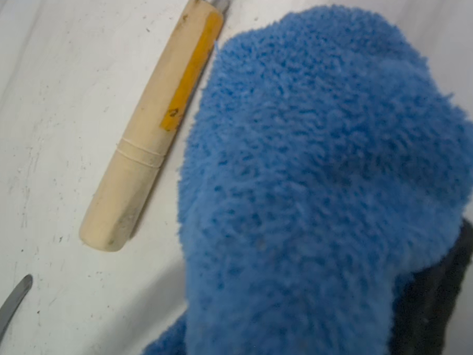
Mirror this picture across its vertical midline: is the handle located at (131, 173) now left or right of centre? right
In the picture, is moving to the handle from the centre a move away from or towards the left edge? towards
